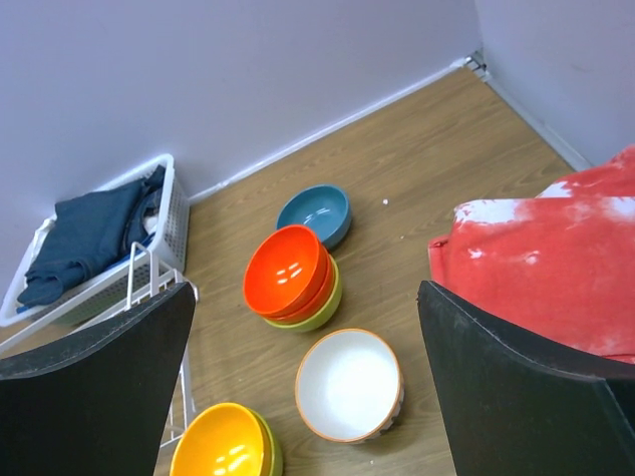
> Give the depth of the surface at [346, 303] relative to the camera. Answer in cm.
50.8 centimetres.
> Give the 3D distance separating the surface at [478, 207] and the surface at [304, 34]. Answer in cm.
41.6 centimetres.
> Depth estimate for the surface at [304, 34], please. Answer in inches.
25.3 inches.
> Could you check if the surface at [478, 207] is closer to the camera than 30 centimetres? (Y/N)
N.
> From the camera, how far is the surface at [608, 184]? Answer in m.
0.395 metres.
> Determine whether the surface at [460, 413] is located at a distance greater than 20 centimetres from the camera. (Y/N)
N.
